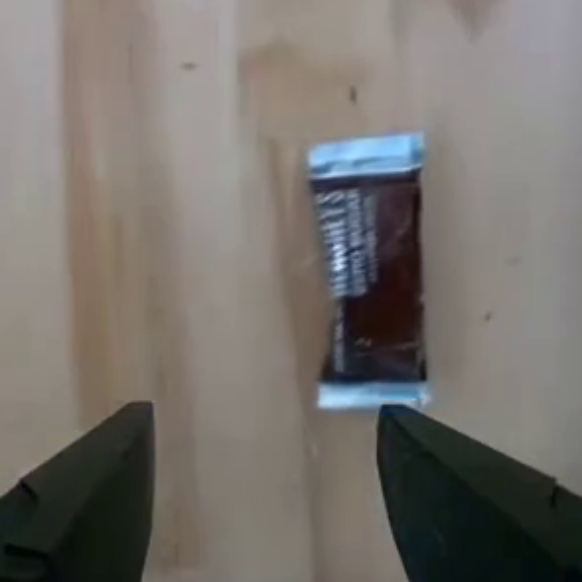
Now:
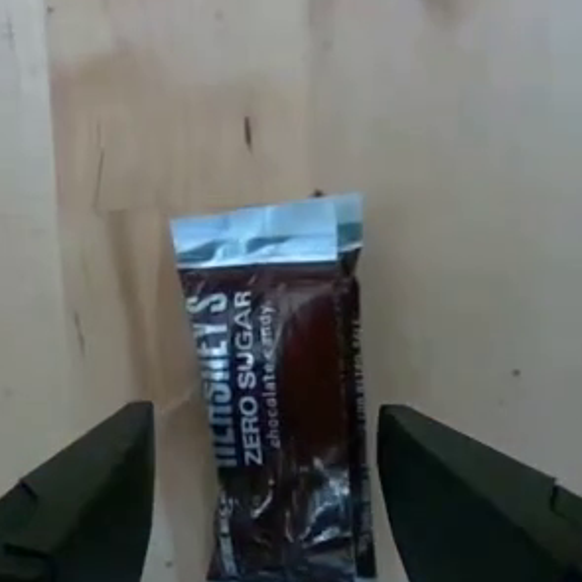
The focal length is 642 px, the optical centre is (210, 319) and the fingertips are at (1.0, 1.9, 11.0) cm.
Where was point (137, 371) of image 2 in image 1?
[280, 238]
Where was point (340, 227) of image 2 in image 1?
[410, 153]
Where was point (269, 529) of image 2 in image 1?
[367, 338]
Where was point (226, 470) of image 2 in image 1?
[341, 297]
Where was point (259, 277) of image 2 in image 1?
[361, 182]
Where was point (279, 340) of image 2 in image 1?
[373, 220]
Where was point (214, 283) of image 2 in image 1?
[331, 186]
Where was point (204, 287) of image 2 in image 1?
[325, 188]
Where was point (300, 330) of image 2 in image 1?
[385, 215]
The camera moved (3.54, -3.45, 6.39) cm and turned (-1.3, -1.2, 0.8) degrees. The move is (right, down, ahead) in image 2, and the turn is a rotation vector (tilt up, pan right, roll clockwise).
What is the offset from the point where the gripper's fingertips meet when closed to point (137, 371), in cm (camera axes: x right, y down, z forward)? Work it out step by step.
In image 1: (280, 238)
Lens distortion: small
With the camera's turn undone = (280, 238) rotated by (1.3, 1.2, -0.8) degrees = (293, 222)
Parallax in x = 293 - 137 = 156 px
Pixels from centre = 293 - 210 = 83 px
Depth = (focal length * move right - pixels from centre * move ahead) / parallax = (642 * 3.54 - 83 * 6.39) / 156 = (2272.68 - 530.37) / 156 = 1742.31 / 156 = 11.2 cm
Right of the camera = (x - centre x) * depth / focal length = (137 - 210) * 11.2 / 642 = -1.3 cm
Down from the camera = (y - centre y) * depth / focal length = (371 - 319) * 11.2 / 642 = 0.9 cm
From the fingertips = (right, down, depth) - fingertips = (-1.3, 0.9, 11.2) - (1.0, 1.9, 11.0) = (-2.3, -1.0, 0.2) cm
Between the fingers? maybe
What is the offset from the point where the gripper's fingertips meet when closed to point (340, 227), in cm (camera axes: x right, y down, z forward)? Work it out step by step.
In image 1: (410, 153)
Lens distortion: small
With the camera's turn undone = (410, 153) rotated by (1.3, 1.2, -0.8) degrees = (424, 133)
Parallax in y = 133 - 227 = -94 px
Pixels from centre = 133 - 319 = -186 px
Depth = (focal length * move down - pixels from centre * move ahead) / parallax = (642 * (-3.45) - (-186) * 6.39) / (-94) = (-2214.9 - (-1188.54)) / (-94) = -1026.36 / (-94) = 10.9 cm
Right of the camera = (x - centre x) * depth / focal length = (340 - 210) * 10.9 / 642 = 2.2 cm
Down from the camera = (y - centre y) * depth / focal length = (227 - 319) * 10.9 / 642 = -1.6 cm
From the fingertips = (right, down, depth) - fingertips = (2.2, -1.6, 10.9) - (1.0, 1.9, 11.0) = (1.2, -3.5, -0.1) cm
Between the fingers? no
